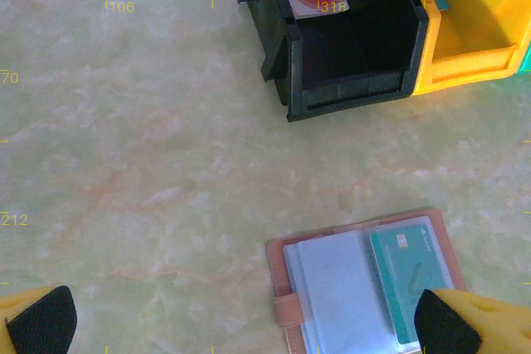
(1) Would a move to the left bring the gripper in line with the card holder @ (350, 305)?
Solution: no
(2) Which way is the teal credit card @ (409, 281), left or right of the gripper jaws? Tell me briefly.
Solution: It's right for the teal credit card @ (409, 281).
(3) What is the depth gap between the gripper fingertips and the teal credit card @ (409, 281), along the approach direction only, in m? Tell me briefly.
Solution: 0.137 m.
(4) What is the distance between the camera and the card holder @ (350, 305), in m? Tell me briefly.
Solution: Around 0.267 m.
